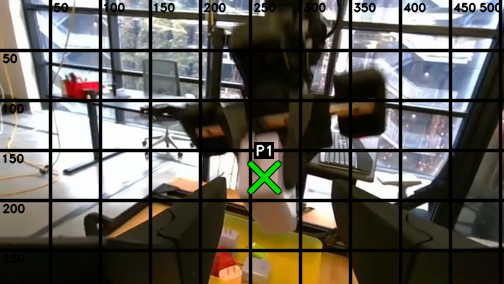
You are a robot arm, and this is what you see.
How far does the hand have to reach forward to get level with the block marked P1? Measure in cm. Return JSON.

{"estimate_cm": 5.5}

